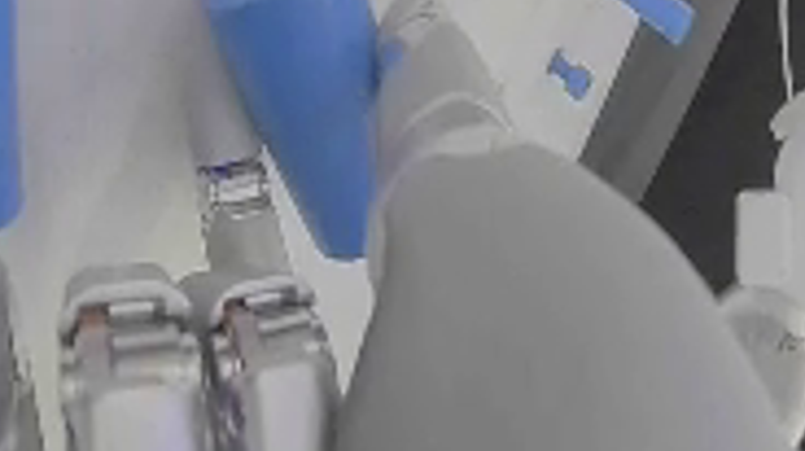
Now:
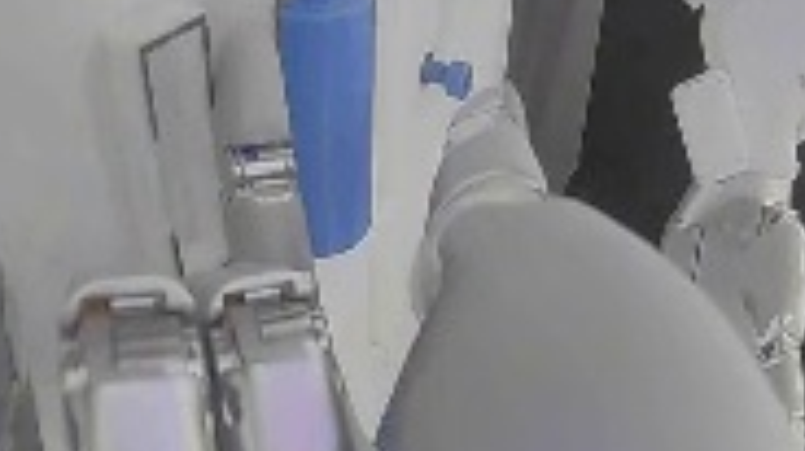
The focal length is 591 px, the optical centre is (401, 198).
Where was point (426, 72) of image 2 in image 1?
[553, 65]
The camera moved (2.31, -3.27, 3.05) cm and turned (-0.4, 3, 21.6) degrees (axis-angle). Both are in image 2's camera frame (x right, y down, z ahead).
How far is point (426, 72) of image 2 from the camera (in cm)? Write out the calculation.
Same point in image 1: (553, 65)
Lens distortion: too large to triangulate
Estimated depth ≈ 24.2 cm
